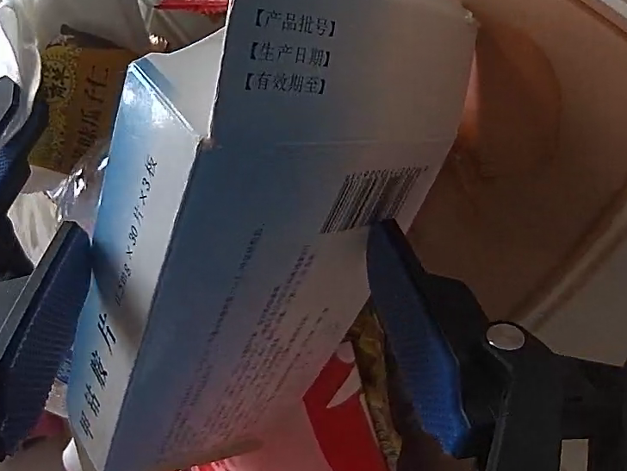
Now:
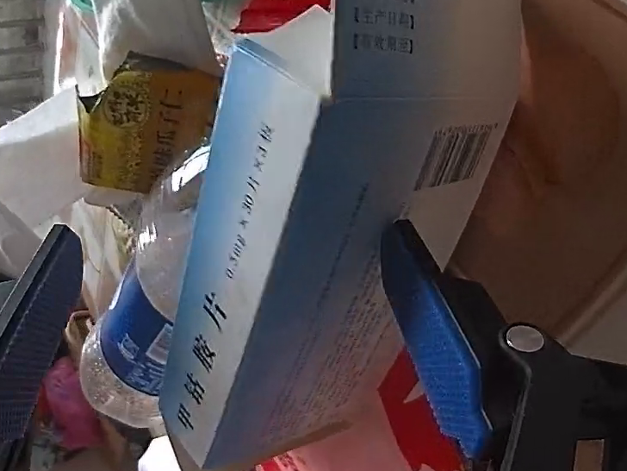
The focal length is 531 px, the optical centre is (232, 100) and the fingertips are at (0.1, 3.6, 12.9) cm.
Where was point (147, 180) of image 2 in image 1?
[70, 161]
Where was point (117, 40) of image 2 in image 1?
[46, 14]
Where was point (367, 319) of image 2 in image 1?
[270, 353]
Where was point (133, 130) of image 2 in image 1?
[58, 106]
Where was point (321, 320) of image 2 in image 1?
[215, 354]
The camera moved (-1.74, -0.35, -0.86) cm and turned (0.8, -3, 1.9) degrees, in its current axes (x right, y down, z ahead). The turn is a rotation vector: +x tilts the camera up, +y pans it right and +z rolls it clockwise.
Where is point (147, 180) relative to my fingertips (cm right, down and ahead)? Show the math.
Same point in image 1: (70, 161)
Lens distortion: too large to triangulate
Estimated depth ≈ 22.0 cm
Right of the camera = (x - centre x) * depth / focal length = (147 - 232) * 22.0 / 531 = -3.5 cm
Down from the camera = (y - centre y) * depth / focal length = (180 - 100) * 22.0 / 531 = 3.3 cm
Offset = (right, down, depth) - fingertips = (-3.5, 3.3, 22.0) - (0.1, 3.6, 12.9) = (-3.6, -0.3, 9.1) cm
Between the fingers? no
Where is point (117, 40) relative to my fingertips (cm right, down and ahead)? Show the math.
Same point in image 1: (46, 14)
Lens distortion: too large to triangulate
Estimated depth ≈ 20.6 cm
Right of the camera ≈ -4.6 cm
Down from the camera ≈ -2.4 cm
Offset = (right, down, depth) - fingertips = (-4.6, -2.4, 20.6) - (0.1, 3.6, 12.9) = (-4.7, -6.0, 7.7) cm
Between the fingers? no
